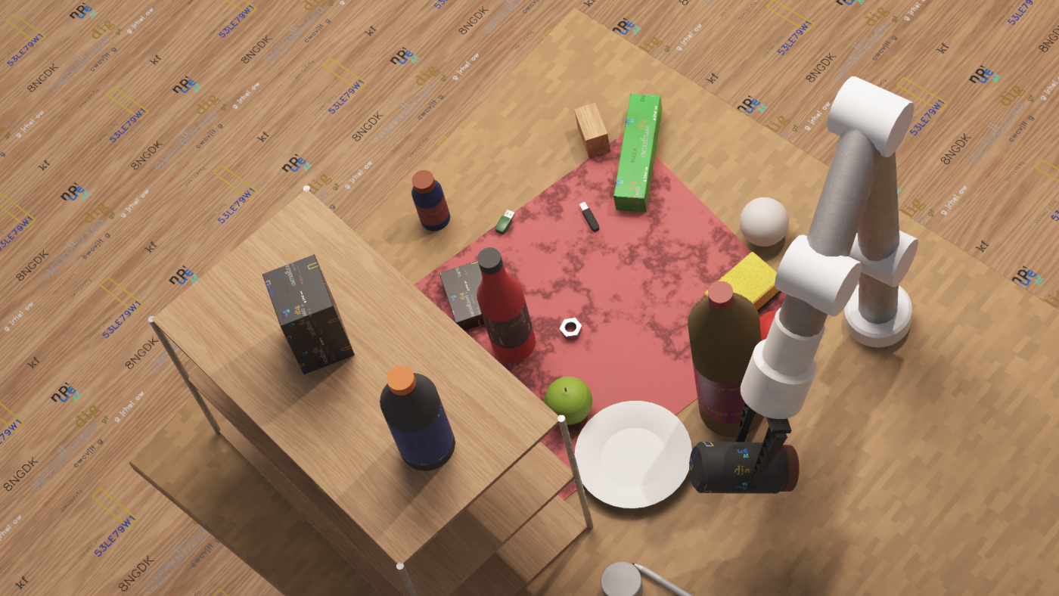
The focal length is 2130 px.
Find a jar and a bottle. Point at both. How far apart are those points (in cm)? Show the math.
Jar: pixel (738, 467), depth ~ 254.7 cm
Bottle: pixel (504, 309), depth ~ 274.9 cm
Gap in the image plane ~ 33.8 cm
Depth gap = 274.9 - 254.7 = 20.2 cm
Straight-line distance = sqrt(gap in the image plane**2 + depth gap**2) = sqrt(33.8**2 + 20.2**2) = 39.4 cm
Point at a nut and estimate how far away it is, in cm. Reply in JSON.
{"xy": [570, 324], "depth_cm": 288.1}
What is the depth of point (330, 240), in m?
2.62
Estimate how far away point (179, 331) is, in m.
2.59
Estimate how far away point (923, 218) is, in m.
3.63
